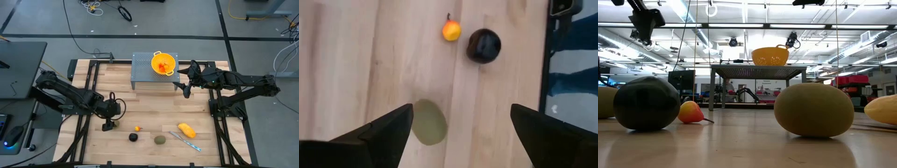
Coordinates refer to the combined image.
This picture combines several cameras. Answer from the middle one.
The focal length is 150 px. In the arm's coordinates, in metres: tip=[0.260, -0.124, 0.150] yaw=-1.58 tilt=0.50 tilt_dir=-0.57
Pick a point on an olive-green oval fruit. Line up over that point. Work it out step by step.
Olive-green oval fruit: pixel (429, 122)
Spot straight below the gripper: (431, 102)
Gap right in the image: about -0.008 m
Gap up in the image: about -0.026 m
Image right, in the arm's axes = (cos(yaw), sin(yaw)) = (cos(-1.58), sin(-1.58)) = (-0.009, -1.000)
Image up, in the arm's axes = (-sin(yaw), cos(yaw)) = (1.000, -0.009)
Move = gap right * image right + gap up * image up = -0.008 * (-0.009, -1.000) + (-0.026) * (1.000, -0.009) = (-0.026, 0.008) m
Goal = tip + move = (0.260, -0.124) + (-0.026, 0.008) = (0.234, -0.116) m
Distance to move = sqrt((-0.026)^2 + 0.008^2) = 0.027 m
Lined up already (within 0.02 m)? 0.027 >= 0.02, so no
